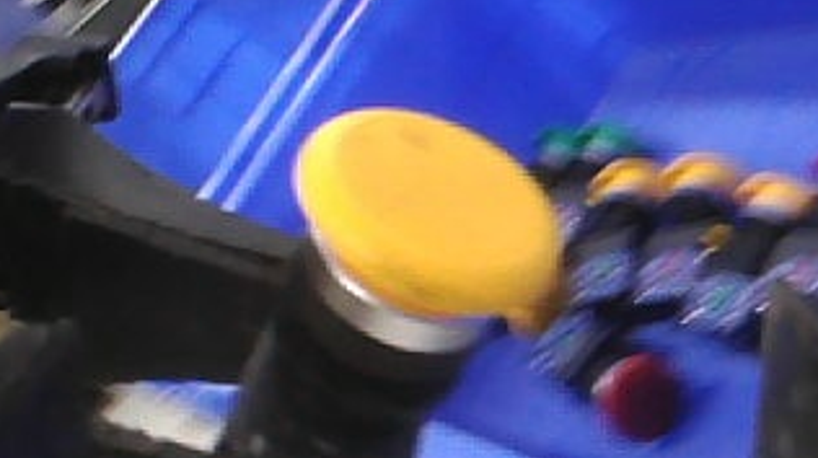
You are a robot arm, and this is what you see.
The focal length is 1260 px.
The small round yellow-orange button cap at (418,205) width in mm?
33mm.
